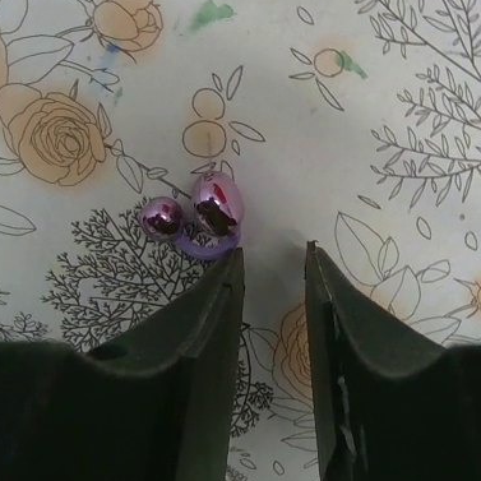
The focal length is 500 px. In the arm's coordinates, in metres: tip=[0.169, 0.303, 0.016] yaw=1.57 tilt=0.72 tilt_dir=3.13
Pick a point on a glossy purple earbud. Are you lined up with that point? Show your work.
Glossy purple earbud: at (217, 195)
Where the gripper would land, going straight down: (274, 255)
Error right in the image ≈ -0.015 m
Error up in the image ≈ 0.019 m
Image right, in the arm's axes = (cos(yaw), sin(yaw)) = (cos(1.57), sin(1.57)) = (0.001, 1.000)
Image up, in the arm's axes = (-sin(yaw), cos(yaw)) = (-1.000, 0.001)
Move = error right * image right + error up * image up = -0.015 * (0.001, 1.000) + 0.019 * (-1.000, 0.001) = (-0.019, -0.015) m
Target = tip + move = (0.169, 0.303) + (-0.019, -0.015) = (0.150, 0.288) m
Distance to move = sqrt((-0.019)^2 + (-0.015)^2) = 0.024 m
Lined up (within 0.02 m)? 0.024 >= 0.02, so no
